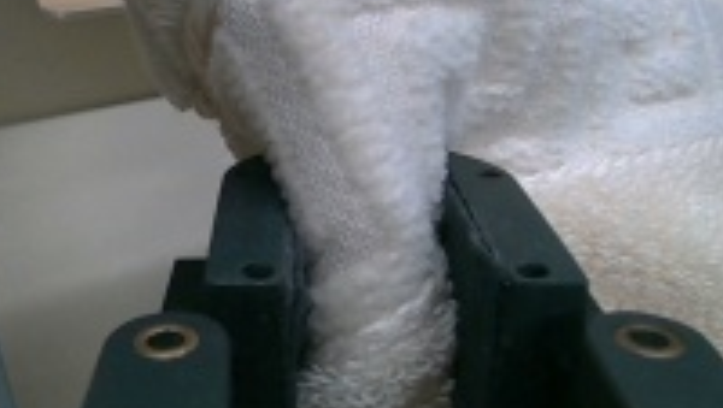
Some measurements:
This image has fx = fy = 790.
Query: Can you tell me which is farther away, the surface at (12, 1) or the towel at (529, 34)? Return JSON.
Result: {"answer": "surface at (12, 1)"}
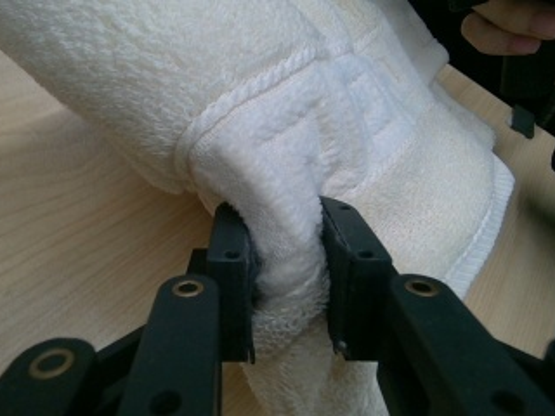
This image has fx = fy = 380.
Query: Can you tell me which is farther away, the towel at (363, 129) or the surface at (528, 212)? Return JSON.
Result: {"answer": "surface at (528, 212)"}
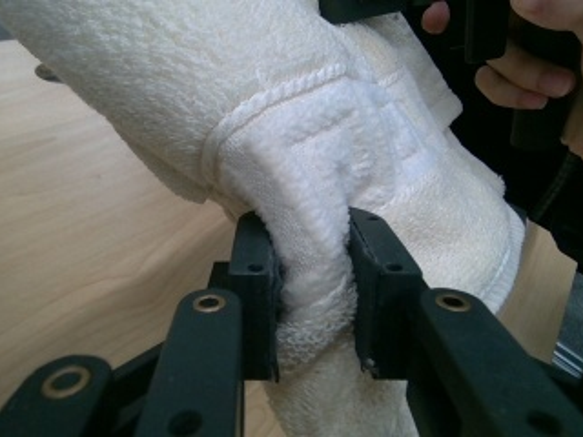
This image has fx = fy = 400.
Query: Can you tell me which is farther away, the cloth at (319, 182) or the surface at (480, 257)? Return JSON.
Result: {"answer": "surface at (480, 257)"}
